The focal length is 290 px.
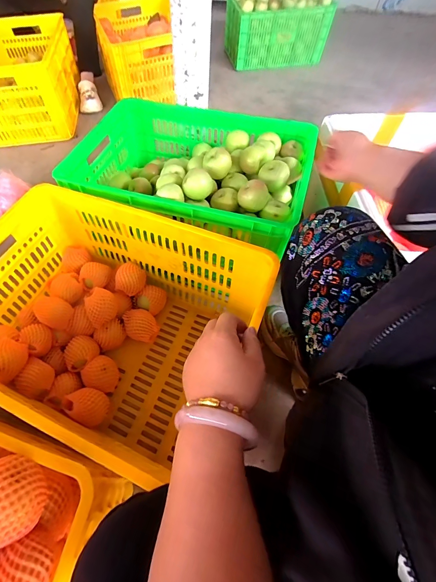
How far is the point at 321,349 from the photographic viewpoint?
48.2 cm

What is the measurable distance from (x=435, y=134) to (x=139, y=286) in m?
0.985

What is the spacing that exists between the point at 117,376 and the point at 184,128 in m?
0.753

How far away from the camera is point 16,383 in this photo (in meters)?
0.611

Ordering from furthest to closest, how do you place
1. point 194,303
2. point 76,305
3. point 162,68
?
point 162,68 > point 194,303 > point 76,305

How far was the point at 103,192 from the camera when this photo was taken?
652 mm

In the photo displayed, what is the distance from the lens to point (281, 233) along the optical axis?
63.7cm

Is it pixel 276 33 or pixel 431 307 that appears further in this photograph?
pixel 276 33

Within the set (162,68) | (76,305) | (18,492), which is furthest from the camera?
(162,68)

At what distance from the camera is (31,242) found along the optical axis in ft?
2.211

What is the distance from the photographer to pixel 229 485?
0.761ft

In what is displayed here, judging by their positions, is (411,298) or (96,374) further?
(96,374)

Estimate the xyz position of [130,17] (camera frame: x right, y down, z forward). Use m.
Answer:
(-0.431, -1.348, 1.310)

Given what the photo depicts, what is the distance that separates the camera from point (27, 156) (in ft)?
3.764

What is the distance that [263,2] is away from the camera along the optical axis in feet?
4.343

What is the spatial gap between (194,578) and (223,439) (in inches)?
3.24

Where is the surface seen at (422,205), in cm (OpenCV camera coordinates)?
(28.1, -12.3, 44.1)

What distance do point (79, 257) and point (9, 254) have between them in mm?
194

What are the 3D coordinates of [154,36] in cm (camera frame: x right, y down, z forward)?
(-25.6, -101.7, 107.7)

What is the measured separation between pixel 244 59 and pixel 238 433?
6.092ft

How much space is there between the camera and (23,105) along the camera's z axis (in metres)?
1.037

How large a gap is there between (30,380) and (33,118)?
1.092 meters
